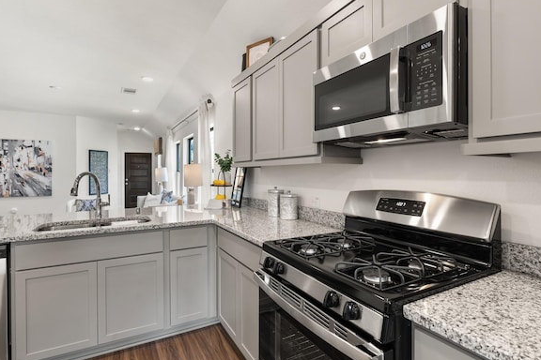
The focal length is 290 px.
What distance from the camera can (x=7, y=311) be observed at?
1.74 metres

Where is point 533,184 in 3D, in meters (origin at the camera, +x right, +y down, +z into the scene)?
(0.93, 0.01, 1.06)

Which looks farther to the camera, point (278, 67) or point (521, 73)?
point (278, 67)

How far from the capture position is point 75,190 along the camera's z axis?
7.11ft

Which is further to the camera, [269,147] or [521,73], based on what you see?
[269,147]

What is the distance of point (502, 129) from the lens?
881 mm

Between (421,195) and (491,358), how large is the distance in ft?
2.69

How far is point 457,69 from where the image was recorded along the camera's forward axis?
3.19ft

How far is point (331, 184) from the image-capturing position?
204 cm

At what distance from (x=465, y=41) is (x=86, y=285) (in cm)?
241

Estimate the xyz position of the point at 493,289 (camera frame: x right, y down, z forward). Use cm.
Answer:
(70, 34, 93)

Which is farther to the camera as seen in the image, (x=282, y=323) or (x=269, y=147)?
(x=269, y=147)

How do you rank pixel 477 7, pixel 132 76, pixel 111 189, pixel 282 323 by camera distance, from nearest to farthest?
pixel 477 7
pixel 282 323
pixel 132 76
pixel 111 189

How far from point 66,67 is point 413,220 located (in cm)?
427

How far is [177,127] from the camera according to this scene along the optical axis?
22.4ft

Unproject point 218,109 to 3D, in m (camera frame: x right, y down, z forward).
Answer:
(-0.76, -1.02, 4.20)

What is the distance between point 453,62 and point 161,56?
10.6 feet

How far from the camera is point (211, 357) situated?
2043 millimetres

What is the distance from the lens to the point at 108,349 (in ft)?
6.83

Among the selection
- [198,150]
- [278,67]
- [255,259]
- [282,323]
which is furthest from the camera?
[198,150]

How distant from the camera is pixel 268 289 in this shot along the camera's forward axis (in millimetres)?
1387

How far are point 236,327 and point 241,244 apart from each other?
1.94 ft

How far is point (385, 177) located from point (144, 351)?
2.04m
